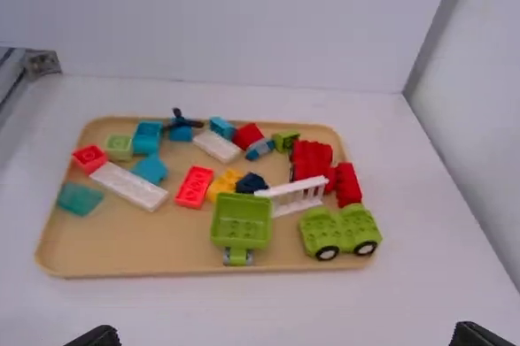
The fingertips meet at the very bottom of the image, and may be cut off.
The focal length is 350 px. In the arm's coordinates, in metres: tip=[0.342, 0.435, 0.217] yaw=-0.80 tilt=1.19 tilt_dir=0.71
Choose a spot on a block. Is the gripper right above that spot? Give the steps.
Block: at (89, 158)
Spot straight below the gripper: below the image
Gap right in the image ≈ -0.217 m
Gap up in the image ≈ 0.307 m
Image right, in the arm's axes = (cos(yaw), sin(yaw)) = (cos(-0.80), sin(-0.80)) = (0.697, -0.717)
Image up, in the arm's axes = (-sin(yaw), cos(yaw)) = (0.717, 0.697)
Move = gap right · image right + gap up · image up = -0.217 · (0.697, -0.717) + 0.307 · (0.717, 0.697) = (0.069, 0.370) m
Goal = tip + move = (0.342, 0.435) + (0.069, 0.370) = (0.411, 0.805) m
Length of the move = √(0.069² + 0.370²) = 0.376 m
Lined up (within 0.02 m)? 0.376 ≥ 0.02, so no
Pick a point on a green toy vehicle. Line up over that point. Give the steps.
Green toy vehicle: at (349, 229)
Spot straight below the gripper: below the image
Gap right in the image ≈ 0.108 m
Gap up in the image ≈ 0.228 m
Image right, in the arm's axes = (cos(yaw), sin(yaw)) = (cos(-0.80), sin(-0.80)) = (0.697, -0.717)
Image up, in the arm's axes = (-sin(yaw), cos(yaw)) = (0.717, 0.697)
Move = gap right · image right + gap up · image up = 0.108 · (0.697, -0.717) + 0.228 · (0.717, 0.697) = (0.239, 0.081) m
Goal = tip + move = (0.342, 0.435) + (0.239, 0.081) = (0.581, 0.516) m
Length of the move = √(0.239² + 0.081²) = 0.252 m
Already lined up (within 0.02 m)? 0.252 ≥ 0.02, so no
